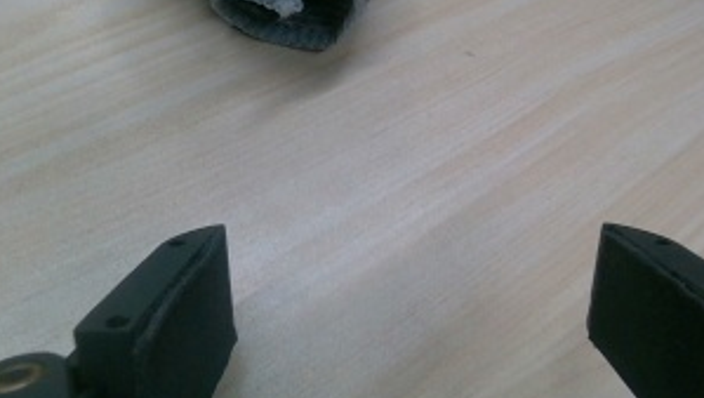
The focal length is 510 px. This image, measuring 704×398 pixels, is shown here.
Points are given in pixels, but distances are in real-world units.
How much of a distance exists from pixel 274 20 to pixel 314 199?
0.06 metres

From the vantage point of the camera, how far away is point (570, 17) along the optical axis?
0.635 feet

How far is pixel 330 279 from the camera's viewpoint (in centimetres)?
12.8

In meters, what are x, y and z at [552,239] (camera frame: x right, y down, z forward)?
(0.058, 0.012, 0.147)

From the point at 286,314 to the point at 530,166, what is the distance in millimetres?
88

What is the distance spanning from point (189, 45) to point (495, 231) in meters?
0.10

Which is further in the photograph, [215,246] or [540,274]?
[540,274]

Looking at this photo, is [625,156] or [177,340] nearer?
[177,340]

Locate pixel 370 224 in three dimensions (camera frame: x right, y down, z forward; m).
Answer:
(0.005, 0.007, 0.137)

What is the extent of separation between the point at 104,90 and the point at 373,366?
101mm

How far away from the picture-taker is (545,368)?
128 mm

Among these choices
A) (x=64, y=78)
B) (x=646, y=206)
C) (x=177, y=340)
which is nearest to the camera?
(x=177, y=340)

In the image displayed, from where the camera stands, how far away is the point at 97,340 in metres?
0.06

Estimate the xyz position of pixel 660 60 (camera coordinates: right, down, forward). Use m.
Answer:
(0.117, -0.053, 0.193)

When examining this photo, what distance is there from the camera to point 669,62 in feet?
0.64

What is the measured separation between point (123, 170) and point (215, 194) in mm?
23

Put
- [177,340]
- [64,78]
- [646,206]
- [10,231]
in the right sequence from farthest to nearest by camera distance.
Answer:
[646,206]
[64,78]
[10,231]
[177,340]

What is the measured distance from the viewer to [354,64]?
0.16 meters

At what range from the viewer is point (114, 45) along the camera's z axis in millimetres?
147

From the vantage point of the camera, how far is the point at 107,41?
5.79 inches

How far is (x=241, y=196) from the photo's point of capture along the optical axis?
0.438 ft

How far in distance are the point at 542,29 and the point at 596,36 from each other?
0.02 metres

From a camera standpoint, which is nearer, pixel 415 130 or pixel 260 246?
pixel 260 246
